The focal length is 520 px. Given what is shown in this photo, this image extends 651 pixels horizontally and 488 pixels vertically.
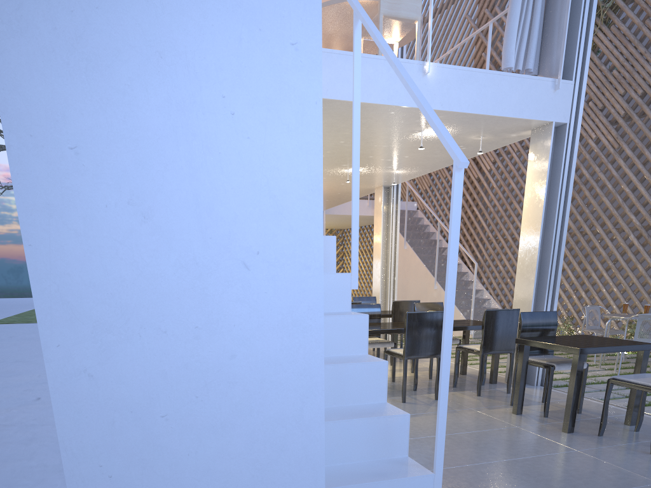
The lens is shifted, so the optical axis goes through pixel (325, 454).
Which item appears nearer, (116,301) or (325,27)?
(116,301)

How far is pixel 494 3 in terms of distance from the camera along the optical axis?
16.0 ft

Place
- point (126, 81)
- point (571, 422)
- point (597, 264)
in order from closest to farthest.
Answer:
point (126, 81)
point (571, 422)
point (597, 264)

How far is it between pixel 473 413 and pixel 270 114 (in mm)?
2031

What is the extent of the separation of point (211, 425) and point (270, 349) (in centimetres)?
7

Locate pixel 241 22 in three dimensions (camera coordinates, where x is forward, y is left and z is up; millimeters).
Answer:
(317, 51, 262)

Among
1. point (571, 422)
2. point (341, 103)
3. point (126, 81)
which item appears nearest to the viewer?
point (126, 81)

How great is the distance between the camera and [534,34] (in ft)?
7.62

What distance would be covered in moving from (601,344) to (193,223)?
6.43 feet

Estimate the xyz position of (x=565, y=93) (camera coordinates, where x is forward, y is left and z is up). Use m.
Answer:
(2.36, -1.08, 1.63)

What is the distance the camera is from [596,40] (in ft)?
13.0

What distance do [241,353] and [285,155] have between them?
0.13 meters

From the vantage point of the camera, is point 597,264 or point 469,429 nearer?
point 469,429

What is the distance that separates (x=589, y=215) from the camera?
423 cm

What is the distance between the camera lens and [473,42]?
5157 millimetres

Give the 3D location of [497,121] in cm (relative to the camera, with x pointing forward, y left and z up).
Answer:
(237, -78, 151)

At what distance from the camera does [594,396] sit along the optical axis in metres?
2.55

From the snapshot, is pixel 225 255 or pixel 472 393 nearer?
pixel 225 255

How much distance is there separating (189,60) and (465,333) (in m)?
2.92

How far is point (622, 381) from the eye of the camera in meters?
1.81

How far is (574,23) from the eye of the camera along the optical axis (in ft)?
7.58

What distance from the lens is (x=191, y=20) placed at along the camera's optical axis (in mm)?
309

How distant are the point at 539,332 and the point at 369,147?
144 centimetres
